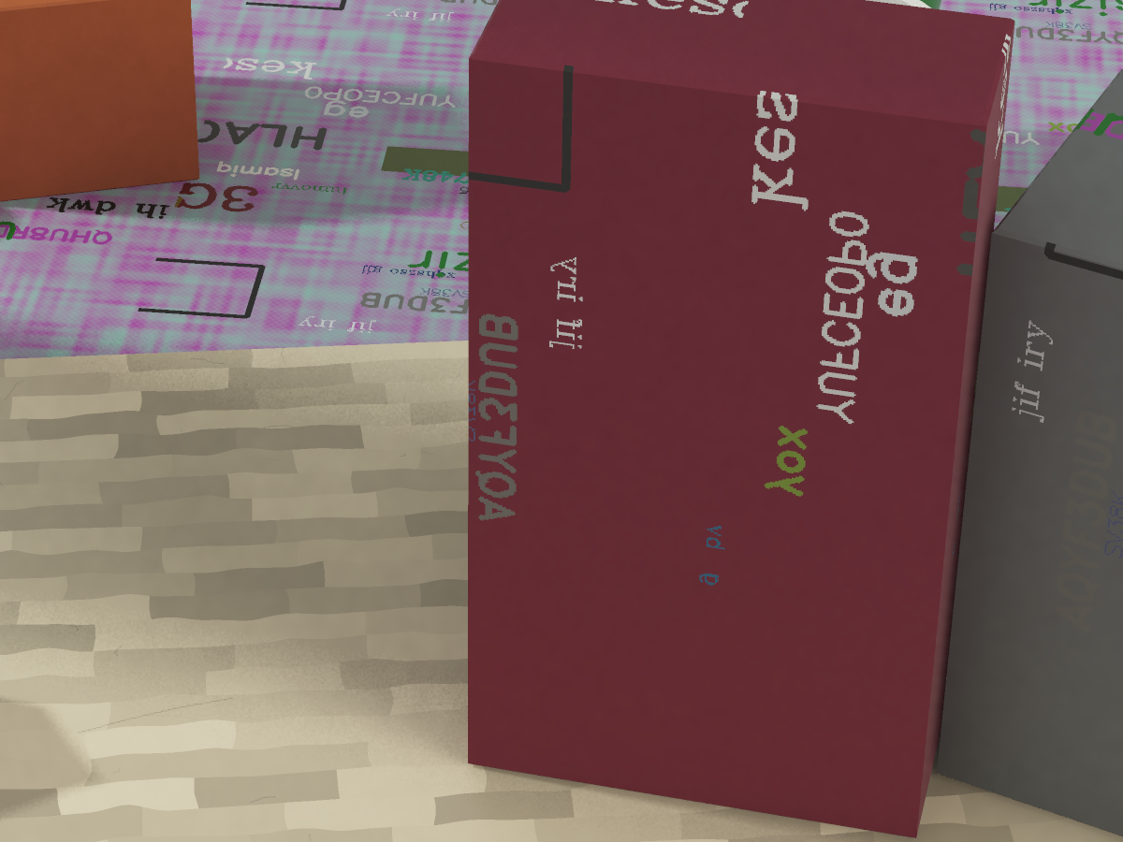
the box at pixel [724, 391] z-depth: 25.7 inches.
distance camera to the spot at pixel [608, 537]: 26.7 inches.
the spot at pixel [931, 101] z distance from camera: 24.2 inches.
